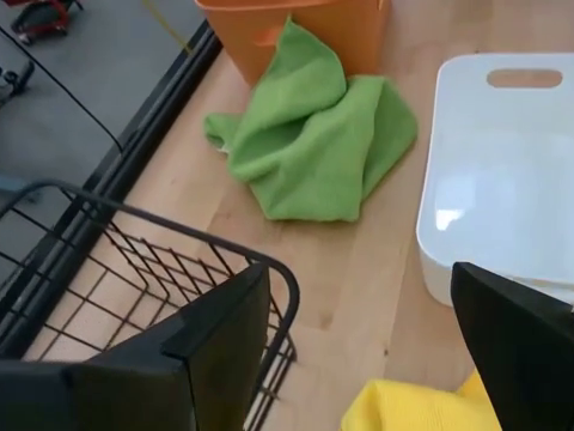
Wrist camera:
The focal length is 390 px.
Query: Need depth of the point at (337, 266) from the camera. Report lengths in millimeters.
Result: 328 millimeters
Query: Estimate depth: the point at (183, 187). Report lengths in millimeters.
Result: 428 millimeters
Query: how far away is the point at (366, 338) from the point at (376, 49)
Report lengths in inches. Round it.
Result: 12 inches
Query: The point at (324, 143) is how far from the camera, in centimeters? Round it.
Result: 33 centimeters
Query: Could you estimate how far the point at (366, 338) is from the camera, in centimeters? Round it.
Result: 29 centimeters
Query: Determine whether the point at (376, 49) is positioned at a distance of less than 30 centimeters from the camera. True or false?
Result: false
